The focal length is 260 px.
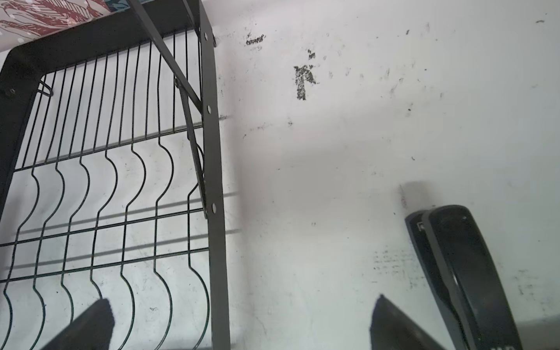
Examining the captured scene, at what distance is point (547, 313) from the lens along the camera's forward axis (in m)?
0.23

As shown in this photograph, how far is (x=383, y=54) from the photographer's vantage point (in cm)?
31.5

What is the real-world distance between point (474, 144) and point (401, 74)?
95 mm

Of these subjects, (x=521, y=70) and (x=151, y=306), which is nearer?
(x=151, y=306)

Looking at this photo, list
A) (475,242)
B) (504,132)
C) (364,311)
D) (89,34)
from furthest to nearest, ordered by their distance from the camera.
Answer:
1. (89,34)
2. (504,132)
3. (364,311)
4. (475,242)

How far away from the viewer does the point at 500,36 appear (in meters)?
0.31

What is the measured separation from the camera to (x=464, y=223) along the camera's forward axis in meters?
0.21

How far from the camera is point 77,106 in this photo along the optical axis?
329mm

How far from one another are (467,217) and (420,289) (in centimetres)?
7.0

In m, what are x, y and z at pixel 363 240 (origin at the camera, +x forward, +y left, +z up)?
(0.255, -0.073, -0.054)

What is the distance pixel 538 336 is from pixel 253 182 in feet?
0.79

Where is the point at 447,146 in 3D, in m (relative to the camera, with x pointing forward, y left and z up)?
(0.275, -0.155, 0.027)

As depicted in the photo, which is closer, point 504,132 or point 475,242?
point 475,242

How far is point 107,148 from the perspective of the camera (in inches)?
11.38

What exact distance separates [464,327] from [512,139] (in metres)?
0.17

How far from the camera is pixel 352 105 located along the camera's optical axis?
299mm

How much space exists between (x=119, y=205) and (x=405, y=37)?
0.38 metres

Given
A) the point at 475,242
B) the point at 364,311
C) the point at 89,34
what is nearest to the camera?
the point at 475,242

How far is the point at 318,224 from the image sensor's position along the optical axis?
262 millimetres

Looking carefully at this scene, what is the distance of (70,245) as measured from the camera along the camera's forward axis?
274 millimetres

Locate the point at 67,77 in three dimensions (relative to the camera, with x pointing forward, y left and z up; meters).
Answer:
(0.345, 0.318, 0.137)

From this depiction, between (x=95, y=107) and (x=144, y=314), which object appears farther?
(x=95, y=107)

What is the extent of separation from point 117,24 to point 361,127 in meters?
0.33
